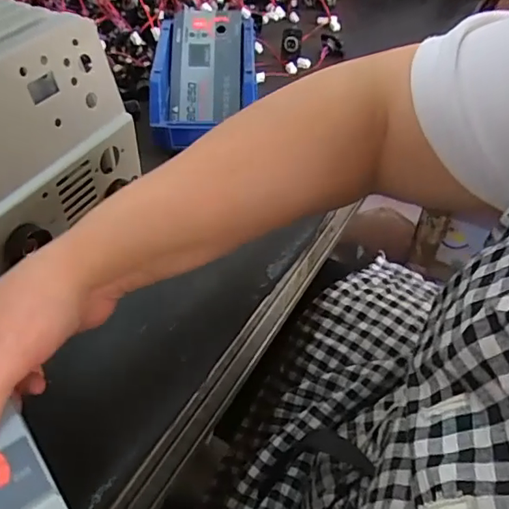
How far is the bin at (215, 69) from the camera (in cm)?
53.9
